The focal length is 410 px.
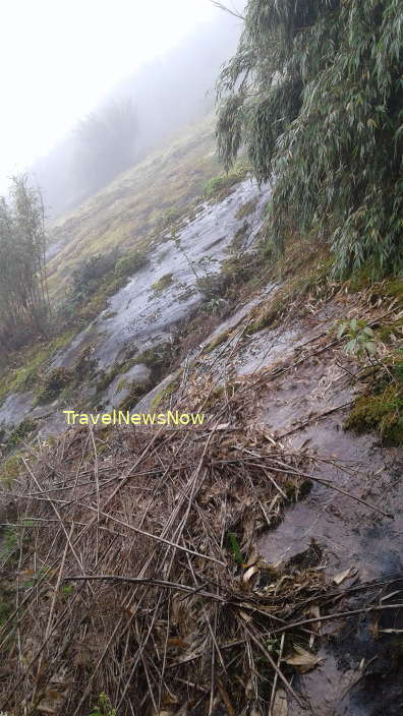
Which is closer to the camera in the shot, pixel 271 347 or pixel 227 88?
pixel 271 347

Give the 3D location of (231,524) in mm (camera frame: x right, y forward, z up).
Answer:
(166, 2291, -919)

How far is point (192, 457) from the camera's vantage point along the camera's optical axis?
108 inches

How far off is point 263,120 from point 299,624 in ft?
15.8

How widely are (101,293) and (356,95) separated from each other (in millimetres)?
7888

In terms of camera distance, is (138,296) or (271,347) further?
(138,296)

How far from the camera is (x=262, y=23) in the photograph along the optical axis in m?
4.01

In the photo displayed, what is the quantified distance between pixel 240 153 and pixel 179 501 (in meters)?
15.8

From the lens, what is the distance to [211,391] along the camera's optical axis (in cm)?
359

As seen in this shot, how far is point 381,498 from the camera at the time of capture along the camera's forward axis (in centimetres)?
197

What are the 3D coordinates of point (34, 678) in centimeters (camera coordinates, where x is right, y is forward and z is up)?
(-87, 215, -167)

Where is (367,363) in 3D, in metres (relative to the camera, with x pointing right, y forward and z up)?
(1.06, 2.63, -0.04)

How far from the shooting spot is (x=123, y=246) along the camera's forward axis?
46.7ft

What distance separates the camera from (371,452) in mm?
2207

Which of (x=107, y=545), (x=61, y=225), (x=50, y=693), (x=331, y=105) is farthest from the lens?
(x=61, y=225)

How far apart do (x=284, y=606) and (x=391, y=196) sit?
298cm

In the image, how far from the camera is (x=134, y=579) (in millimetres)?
2006

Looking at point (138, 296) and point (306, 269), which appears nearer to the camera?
point (306, 269)

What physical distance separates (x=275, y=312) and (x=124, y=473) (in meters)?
2.28

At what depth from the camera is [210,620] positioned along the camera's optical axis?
189 cm

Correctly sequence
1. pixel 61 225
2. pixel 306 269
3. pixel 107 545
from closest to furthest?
1. pixel 107 545
2. pixel 306 269
3. pixel 61 225

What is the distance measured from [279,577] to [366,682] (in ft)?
1.72

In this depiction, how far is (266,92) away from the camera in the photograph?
15.9ft
